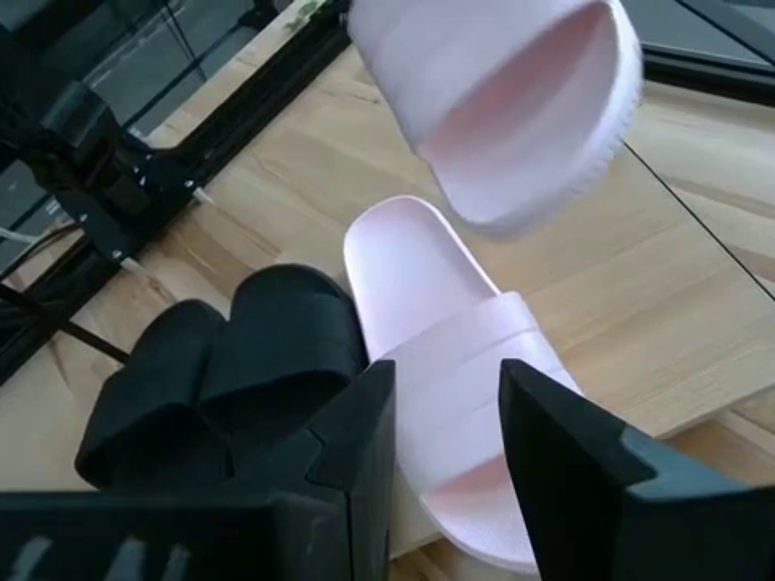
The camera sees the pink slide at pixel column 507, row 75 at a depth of 20.8 cm.
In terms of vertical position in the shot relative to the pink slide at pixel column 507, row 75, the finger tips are further down.
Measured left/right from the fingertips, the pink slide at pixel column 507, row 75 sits 3.0 cm to the right.
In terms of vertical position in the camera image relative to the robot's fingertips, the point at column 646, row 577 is further down.
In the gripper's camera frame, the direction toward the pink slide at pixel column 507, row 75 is up.
